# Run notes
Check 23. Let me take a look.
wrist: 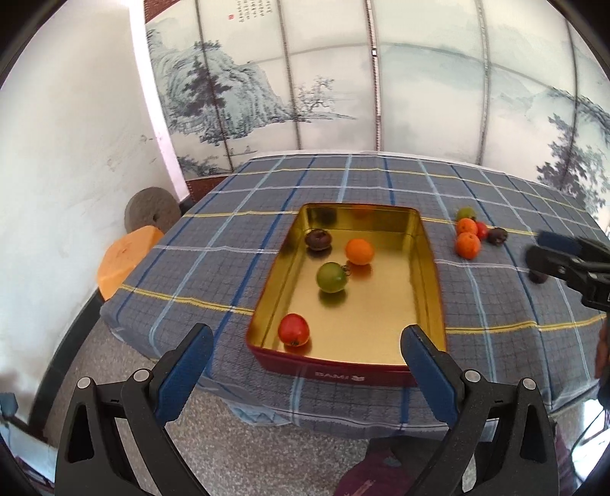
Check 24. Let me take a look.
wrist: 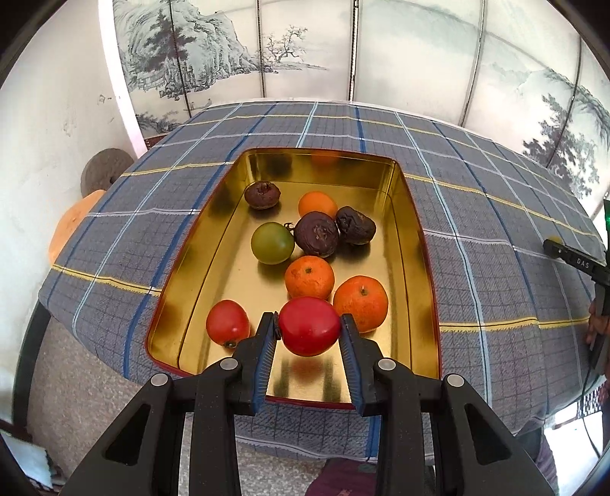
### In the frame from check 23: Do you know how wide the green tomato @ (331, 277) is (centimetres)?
3.6

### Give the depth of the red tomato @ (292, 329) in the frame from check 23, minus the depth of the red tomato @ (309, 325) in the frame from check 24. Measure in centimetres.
11.3

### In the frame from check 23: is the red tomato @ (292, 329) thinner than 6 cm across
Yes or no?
yes

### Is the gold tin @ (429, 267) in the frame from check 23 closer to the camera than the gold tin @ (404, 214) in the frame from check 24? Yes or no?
no

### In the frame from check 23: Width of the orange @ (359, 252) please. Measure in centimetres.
3.7

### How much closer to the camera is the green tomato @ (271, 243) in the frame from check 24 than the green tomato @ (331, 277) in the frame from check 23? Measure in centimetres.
7.9

